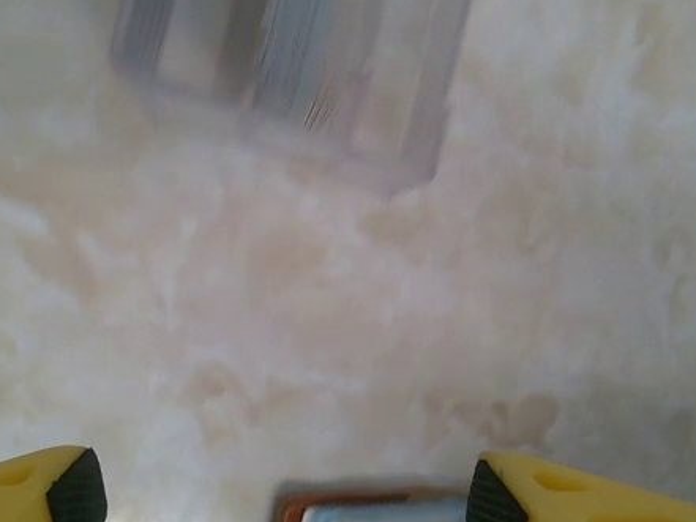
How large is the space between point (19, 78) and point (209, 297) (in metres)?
0.09

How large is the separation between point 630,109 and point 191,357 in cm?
22.2

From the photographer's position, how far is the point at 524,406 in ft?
0.93

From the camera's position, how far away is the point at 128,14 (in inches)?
7.23

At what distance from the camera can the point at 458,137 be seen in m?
0.25

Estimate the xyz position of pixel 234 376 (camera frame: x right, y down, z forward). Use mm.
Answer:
(-40, 40, 216)

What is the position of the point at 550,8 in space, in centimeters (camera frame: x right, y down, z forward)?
(8.2, -10.4, 26.2)

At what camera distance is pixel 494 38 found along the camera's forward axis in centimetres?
25.1

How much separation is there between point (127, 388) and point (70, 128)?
0.09 meters

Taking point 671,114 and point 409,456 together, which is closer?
point 409,456

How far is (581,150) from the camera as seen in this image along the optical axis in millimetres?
280

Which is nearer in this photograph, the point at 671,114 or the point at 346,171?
the point at 346,171

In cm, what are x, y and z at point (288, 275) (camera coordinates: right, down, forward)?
(-2.2, 0.5, 22.1)

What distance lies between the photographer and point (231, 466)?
0.22 meters

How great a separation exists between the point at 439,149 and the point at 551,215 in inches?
2.57

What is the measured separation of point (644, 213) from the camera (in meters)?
0.30

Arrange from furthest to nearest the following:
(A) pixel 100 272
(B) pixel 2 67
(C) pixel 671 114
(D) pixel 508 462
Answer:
(C) pixel 671 114 → (A) pixel 100 272 → (B) pixel 2 67 → (D) pixel 508 462

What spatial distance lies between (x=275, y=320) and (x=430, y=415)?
8.2 centimetres

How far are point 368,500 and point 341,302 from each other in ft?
0.27

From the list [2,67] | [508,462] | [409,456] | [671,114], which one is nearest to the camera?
[508,462]

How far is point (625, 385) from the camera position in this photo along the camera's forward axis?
1.030ft

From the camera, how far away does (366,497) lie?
0.817 feet

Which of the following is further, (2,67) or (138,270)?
(138,270)
